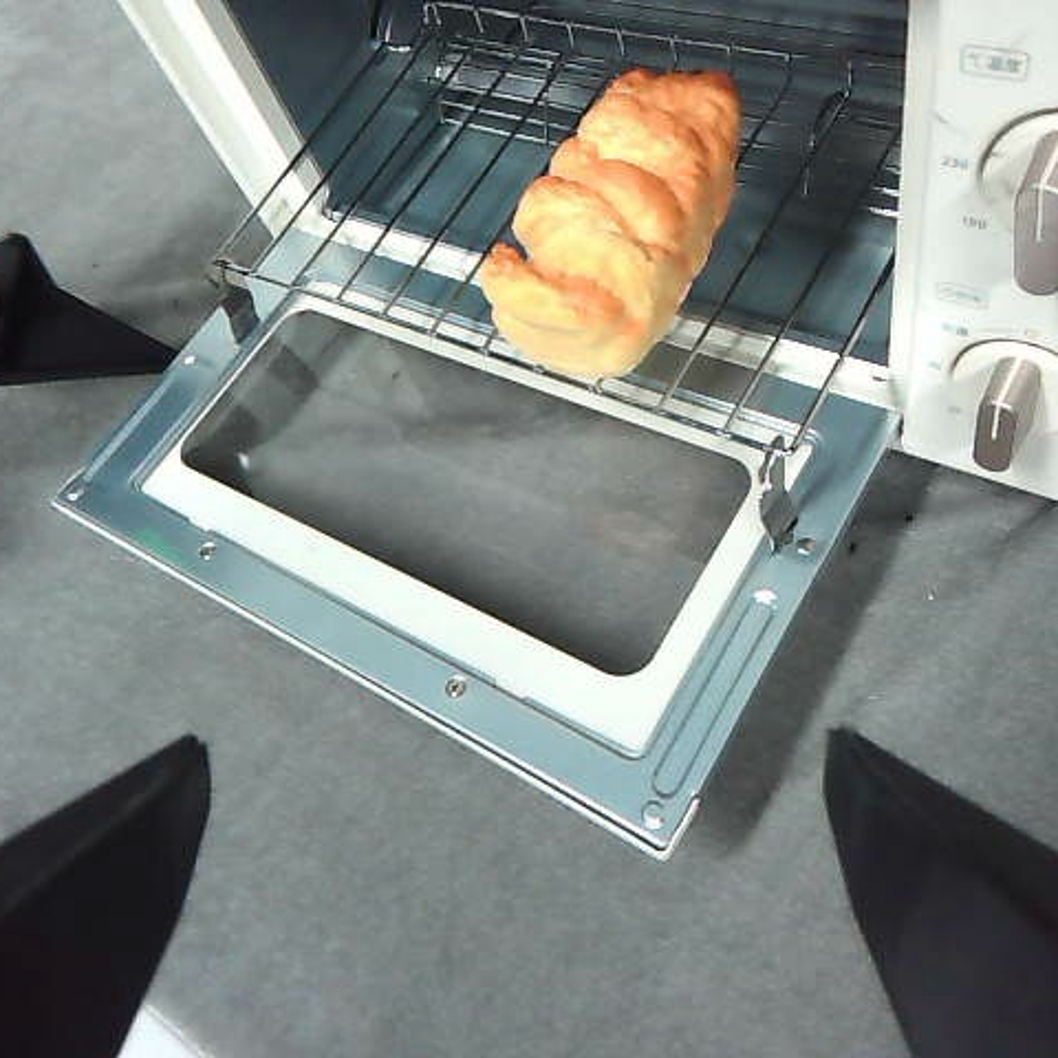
the bread grip opening: 0.057 meters
camera-to-oven distance: 0.387 meters
the bread maximum length: 0.107 meters
viewer distance to the bread: 0.295 meters
